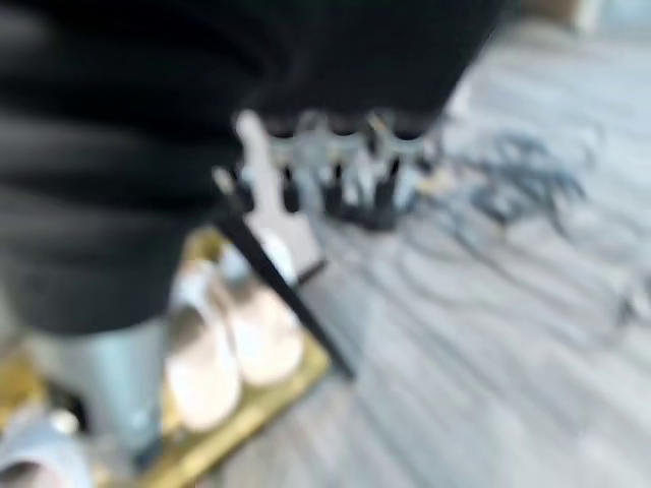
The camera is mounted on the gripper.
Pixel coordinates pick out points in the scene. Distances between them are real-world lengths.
Pixel (332, 420) and pixel (227, 179) sit about 63.7 centimeters from each other.
From where the picture was taken, pixel (326, 279) is about 83.7 centimeters away.
Relative to the camera, pixel (332, 420) sits at a depth of 65.4 centimeters.
